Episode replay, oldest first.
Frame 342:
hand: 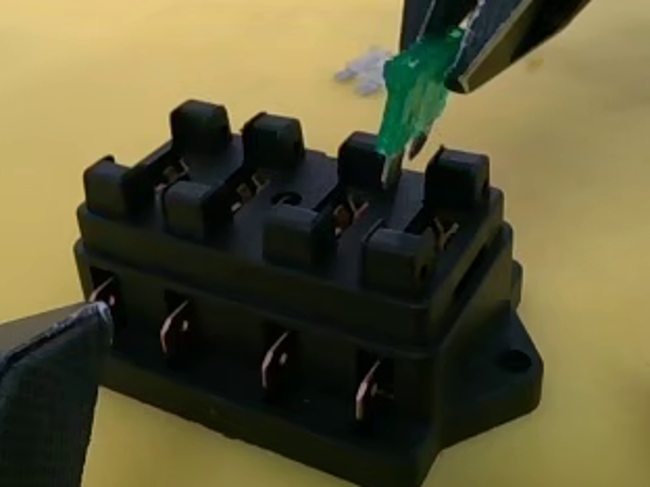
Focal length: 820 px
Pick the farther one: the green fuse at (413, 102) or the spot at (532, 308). spot at (532, 308)
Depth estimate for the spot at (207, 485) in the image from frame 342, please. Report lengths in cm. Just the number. 11.9
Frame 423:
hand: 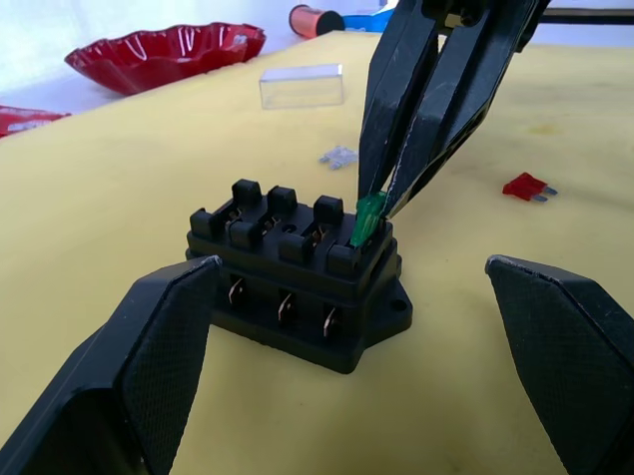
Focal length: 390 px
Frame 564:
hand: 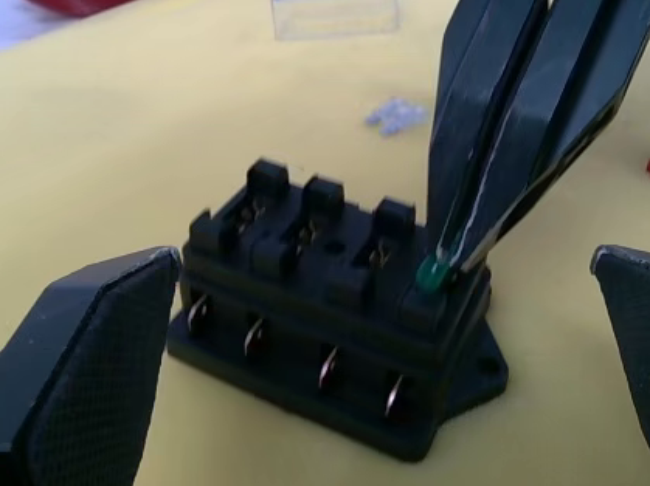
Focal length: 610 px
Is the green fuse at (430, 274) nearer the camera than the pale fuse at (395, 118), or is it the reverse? green fuse
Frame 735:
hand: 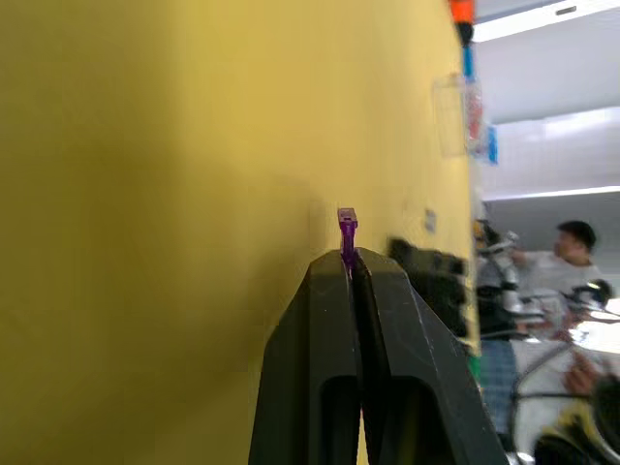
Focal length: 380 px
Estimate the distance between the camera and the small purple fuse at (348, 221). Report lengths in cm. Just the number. 9.4
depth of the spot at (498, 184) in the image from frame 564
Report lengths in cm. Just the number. 10.9
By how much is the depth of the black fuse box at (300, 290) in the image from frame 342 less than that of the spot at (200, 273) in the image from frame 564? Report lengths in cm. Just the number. 2.5
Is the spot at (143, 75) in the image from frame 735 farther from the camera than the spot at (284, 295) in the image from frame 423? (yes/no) No
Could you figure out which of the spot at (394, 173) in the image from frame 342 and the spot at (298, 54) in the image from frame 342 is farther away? spot at (298, 54) in the image from frame 342
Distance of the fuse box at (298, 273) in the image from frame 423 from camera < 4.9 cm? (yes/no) No
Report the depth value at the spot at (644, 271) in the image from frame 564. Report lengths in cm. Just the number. 8.8
